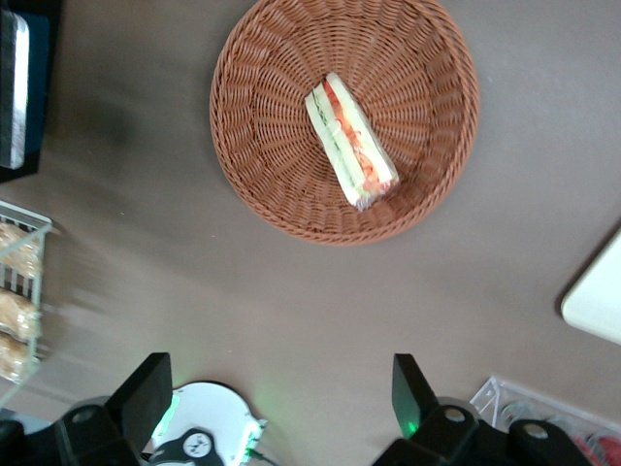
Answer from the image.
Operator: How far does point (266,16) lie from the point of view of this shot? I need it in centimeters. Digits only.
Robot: 38.6
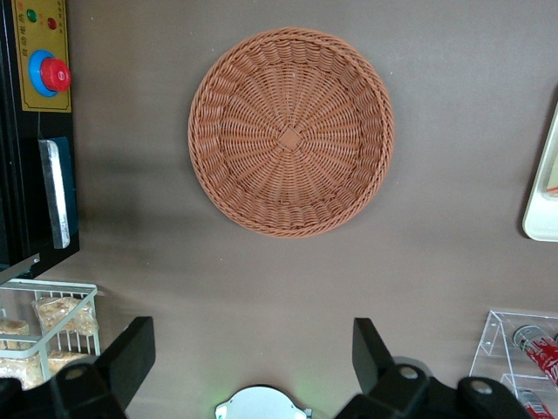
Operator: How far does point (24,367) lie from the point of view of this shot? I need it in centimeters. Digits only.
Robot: 48.1
